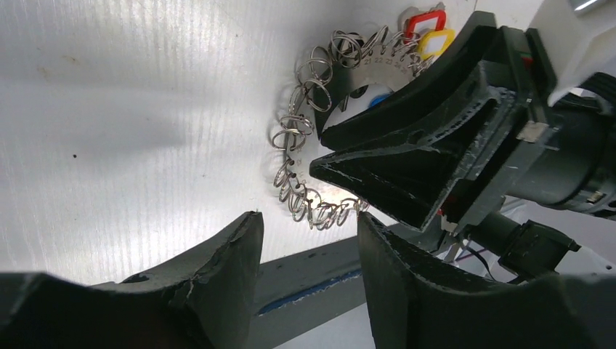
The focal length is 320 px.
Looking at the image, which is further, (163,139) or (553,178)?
(163,139)

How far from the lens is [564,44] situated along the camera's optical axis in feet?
0.402

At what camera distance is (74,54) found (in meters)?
0.136

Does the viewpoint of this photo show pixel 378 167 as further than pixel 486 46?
Yes

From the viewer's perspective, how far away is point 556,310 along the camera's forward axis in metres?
0.032

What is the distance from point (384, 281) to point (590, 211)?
143 mm

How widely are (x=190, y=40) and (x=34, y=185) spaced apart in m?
0.100

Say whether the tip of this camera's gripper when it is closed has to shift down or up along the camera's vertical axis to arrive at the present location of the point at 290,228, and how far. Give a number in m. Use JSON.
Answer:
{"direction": "down", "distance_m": 0.027}

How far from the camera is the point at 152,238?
19.2 centimetres

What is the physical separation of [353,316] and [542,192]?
325mm

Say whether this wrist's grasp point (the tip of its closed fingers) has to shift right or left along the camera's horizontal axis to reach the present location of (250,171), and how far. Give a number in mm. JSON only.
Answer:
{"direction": "left", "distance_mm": 40}

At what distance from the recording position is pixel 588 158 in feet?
0.476

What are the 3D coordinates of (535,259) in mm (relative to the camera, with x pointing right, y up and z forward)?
(311, -118, 433)

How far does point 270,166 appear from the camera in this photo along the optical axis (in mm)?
226

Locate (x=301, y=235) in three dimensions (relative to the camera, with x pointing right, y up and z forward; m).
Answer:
(-0.009, -0.054, 0.280)

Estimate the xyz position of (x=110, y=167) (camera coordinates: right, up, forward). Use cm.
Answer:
(-10.3, 0.3, 16.1)

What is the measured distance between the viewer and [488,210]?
0.538 ft

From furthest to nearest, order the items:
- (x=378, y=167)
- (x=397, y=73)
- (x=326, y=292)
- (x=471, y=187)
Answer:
(x=326, y=292)
(x=397, y=73)
(x=378, y=167)
(x=471, y=187)

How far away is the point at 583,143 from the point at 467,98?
0.063 metres

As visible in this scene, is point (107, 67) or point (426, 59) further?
point (426, 59)

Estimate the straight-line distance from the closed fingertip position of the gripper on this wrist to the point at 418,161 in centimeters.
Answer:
7.0

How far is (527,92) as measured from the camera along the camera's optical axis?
0.121m

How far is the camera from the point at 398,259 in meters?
0.086

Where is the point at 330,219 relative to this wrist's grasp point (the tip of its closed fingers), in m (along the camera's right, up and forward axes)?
(0.020, -0.023, 0.146)

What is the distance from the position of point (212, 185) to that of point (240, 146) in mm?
31

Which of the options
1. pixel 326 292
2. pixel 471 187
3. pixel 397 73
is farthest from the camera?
pixel 326 292
